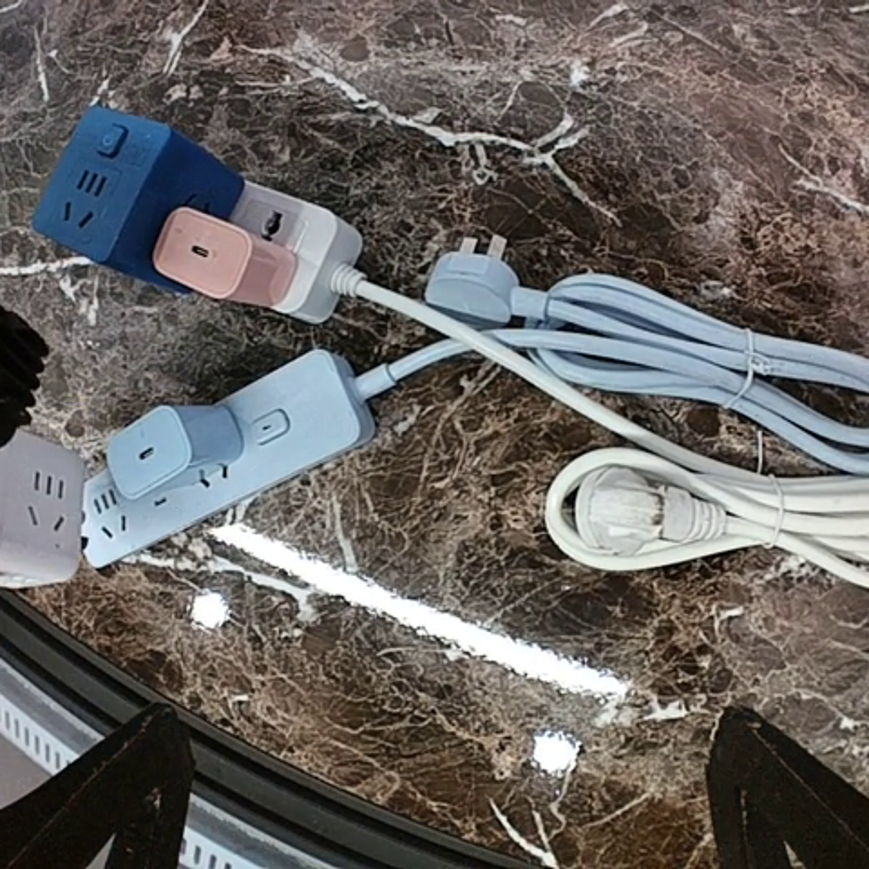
offset from gripper axis to the dark blue cube @ (131, 189)	left by 0.120 m and up by 0.085 m
offset from gripper axis to the pink charger @ (223, 254)	left by 0.084 m and up by 0.057 m
offset from gripper axis to the white adapter @ (305, 245)	left by 0.062 m and up by 0.052 m
forward reach from the jaw tips to the white adapter @ (305, 245)	0.197 m
the pink charger @ (223, 254) forward distance from tips along the gripper's pointing direction	0.156 m
